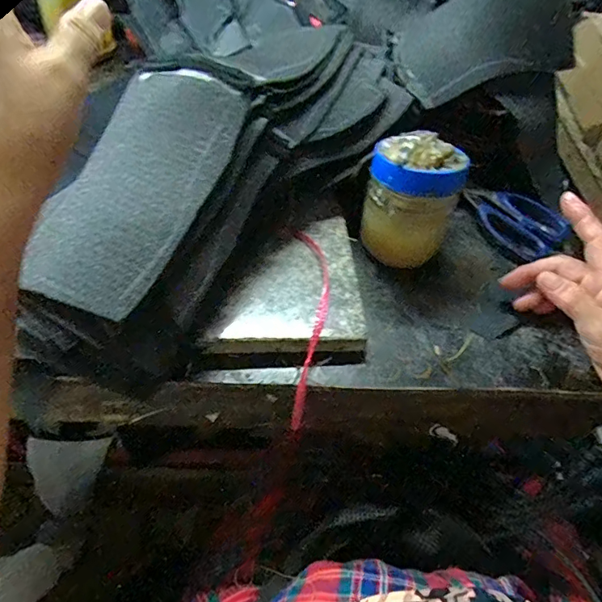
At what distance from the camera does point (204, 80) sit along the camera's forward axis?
32.5 centimetres

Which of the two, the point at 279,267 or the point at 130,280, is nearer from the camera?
the point at 130,280

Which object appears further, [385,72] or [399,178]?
[385,72]

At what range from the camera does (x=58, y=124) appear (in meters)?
0.203

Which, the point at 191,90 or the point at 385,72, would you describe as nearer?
the point at 191,90

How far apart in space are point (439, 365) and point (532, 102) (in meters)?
0.301

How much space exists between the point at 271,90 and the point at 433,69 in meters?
0.181

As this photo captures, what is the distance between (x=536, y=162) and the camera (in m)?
0.486

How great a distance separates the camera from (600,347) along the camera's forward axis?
0.316 metres

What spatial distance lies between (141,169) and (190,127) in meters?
0.046

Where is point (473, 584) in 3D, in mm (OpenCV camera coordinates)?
(124, 204, 324)

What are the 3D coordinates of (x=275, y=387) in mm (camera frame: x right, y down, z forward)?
(-19, 65, 338)

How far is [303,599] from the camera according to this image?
0.319 metres

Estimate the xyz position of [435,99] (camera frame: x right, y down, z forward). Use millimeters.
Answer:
(127, -190, 428)

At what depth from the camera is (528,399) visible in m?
0.347

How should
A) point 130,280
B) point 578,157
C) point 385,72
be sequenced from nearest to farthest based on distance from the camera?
point 130,280 < point 385,72 < point 578,157

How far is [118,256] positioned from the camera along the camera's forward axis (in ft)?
0.937

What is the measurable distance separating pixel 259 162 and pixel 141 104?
0.313 feet

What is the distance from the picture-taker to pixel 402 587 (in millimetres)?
321

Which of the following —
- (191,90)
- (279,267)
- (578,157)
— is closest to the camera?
(191,90)

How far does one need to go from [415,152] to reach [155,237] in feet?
0.658

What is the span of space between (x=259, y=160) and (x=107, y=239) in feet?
0.413

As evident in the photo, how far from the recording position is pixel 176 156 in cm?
31.7
